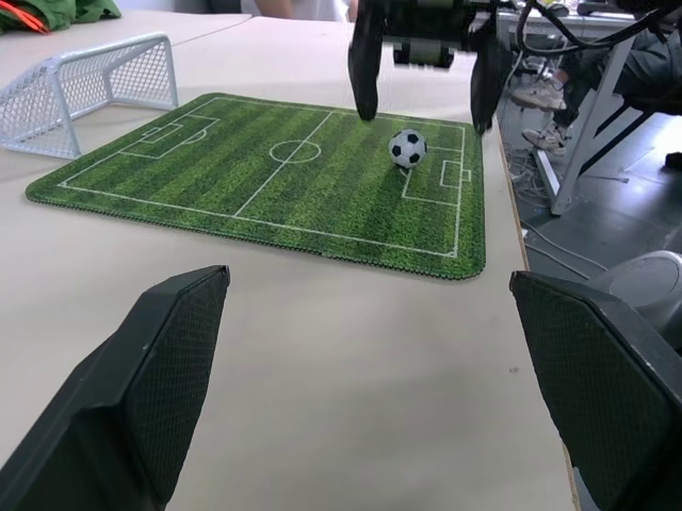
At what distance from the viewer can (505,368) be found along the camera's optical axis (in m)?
0.137

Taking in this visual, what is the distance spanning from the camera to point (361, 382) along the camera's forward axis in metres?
0.132

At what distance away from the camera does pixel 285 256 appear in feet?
0.606

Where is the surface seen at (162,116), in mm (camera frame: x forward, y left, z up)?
(319, 136, 107)

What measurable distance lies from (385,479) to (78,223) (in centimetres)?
18.2

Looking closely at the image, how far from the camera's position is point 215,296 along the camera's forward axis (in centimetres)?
9.4

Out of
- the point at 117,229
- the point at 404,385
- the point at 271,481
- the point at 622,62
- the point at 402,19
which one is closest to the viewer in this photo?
the point at 271,481

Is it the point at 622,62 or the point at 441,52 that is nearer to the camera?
the point at 441,52

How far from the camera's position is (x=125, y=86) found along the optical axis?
356 mm

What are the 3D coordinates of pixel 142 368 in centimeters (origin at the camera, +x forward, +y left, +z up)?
(6.0, 2.9, -1.6)

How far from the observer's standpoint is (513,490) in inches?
4.16

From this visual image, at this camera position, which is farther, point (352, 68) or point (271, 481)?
point (352, 68)

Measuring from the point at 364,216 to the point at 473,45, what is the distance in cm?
12.6

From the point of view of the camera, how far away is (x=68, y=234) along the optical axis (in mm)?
193

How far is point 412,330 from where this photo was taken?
0.151m

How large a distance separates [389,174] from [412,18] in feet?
0.285

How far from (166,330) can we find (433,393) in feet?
0.292

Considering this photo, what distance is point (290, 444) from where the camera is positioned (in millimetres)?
114

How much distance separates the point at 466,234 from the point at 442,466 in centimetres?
11.4

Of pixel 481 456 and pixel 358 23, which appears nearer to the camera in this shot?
pixel 481 456

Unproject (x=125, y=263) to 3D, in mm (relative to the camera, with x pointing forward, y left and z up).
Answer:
(178, 91, -3)

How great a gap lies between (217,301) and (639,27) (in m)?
0.343

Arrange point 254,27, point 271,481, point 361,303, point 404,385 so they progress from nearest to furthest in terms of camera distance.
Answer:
point 271,481 < point 404,385 < point 361,303 < point 254,27
